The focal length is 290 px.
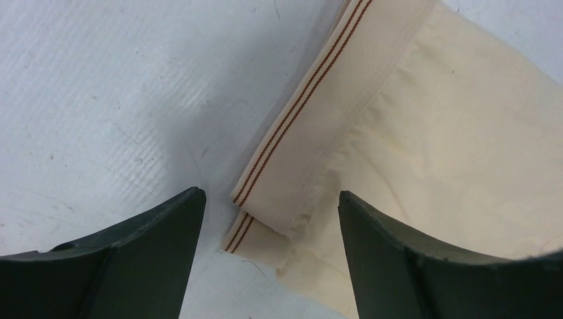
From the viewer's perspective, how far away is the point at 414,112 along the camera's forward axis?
0.162 meters

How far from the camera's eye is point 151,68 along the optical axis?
0.135 metres

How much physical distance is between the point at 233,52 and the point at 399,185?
121mm

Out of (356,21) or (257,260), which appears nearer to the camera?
(356,21)

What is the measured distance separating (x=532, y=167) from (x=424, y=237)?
0.159 m

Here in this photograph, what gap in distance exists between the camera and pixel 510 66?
0.164m

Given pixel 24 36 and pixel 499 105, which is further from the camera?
pixel 499 105

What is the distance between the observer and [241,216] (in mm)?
163

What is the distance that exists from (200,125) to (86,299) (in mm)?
97

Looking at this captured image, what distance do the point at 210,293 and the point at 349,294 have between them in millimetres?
90

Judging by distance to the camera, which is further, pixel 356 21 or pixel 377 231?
pixel 356 21

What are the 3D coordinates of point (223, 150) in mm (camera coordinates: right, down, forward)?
(-30, -7, 151)

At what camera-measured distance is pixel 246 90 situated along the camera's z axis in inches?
5.69

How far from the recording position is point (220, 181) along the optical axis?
0.155 meters

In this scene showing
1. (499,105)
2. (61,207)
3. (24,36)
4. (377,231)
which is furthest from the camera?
(499,105)

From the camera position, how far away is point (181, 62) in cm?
13.6

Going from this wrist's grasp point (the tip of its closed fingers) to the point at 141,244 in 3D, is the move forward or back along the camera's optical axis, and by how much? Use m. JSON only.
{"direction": "back", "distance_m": 0.065}

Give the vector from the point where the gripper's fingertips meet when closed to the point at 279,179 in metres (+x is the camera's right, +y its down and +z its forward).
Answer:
(0.005, -0.008, 0.011)

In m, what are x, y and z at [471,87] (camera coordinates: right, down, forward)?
(0.110, -0.044, 0.163)

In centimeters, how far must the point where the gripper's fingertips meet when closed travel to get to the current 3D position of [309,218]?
3.5

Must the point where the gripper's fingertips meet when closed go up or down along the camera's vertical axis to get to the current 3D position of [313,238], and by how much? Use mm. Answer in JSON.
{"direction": "down", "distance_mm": 29}

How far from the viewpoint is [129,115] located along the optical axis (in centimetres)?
13.9

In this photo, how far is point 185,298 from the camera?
172mm

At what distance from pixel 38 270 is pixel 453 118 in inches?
7.53

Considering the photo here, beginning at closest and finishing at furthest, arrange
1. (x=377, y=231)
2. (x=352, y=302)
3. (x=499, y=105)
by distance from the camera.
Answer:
(x=377, y=231), (x=499, y=105), (x=352, y=302)

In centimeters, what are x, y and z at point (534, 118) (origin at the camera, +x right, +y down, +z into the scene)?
(15.7, -2.8, 17.6)

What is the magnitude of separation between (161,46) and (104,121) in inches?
1.79
